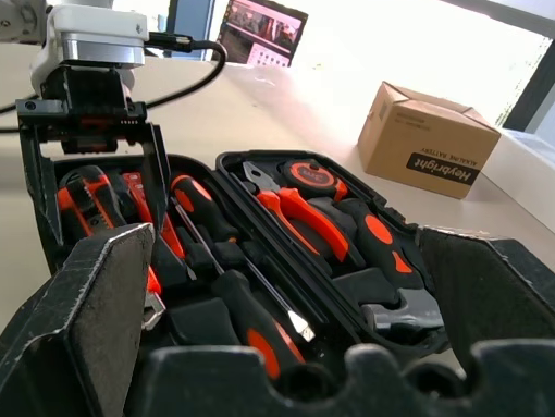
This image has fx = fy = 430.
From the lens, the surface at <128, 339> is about 3.1 in away.
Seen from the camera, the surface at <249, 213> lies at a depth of 12.6 in.
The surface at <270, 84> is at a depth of 30.7 in.
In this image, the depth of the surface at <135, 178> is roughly 13.3 in.
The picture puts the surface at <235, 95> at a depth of 26.7 in.
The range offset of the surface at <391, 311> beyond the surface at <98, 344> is 8.3 in.
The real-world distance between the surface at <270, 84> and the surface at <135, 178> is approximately 19.5 in.
